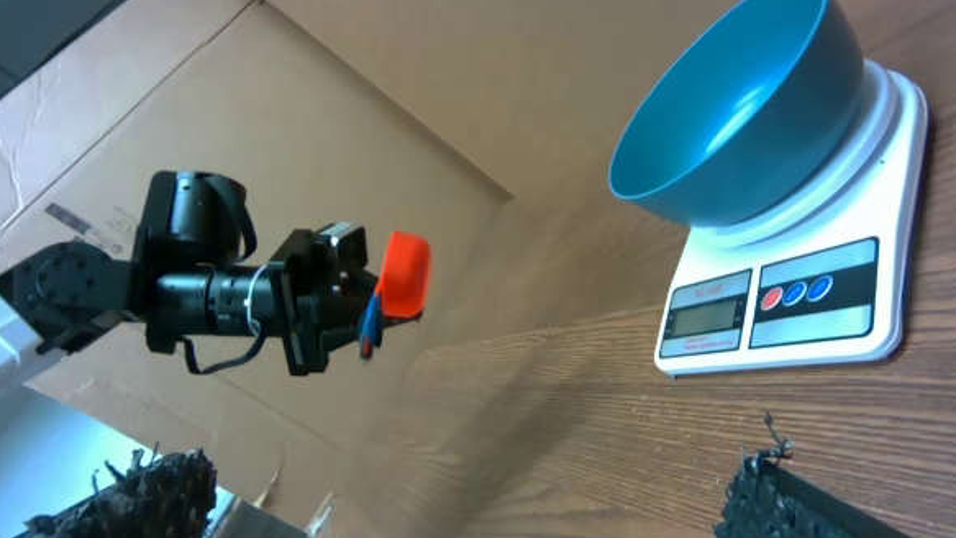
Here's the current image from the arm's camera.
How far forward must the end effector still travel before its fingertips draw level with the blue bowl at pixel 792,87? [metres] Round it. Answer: 0.22 metres
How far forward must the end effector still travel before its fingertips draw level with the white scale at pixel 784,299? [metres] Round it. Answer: 0.20 metres
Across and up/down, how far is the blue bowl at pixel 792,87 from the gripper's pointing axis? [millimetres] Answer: 159 millimetres right, 52 millimetres up
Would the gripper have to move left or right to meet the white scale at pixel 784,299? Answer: right
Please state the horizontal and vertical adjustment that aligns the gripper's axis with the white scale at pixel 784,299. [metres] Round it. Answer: 0.17 metres right, 0.06 metres down
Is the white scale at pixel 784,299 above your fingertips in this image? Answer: yes
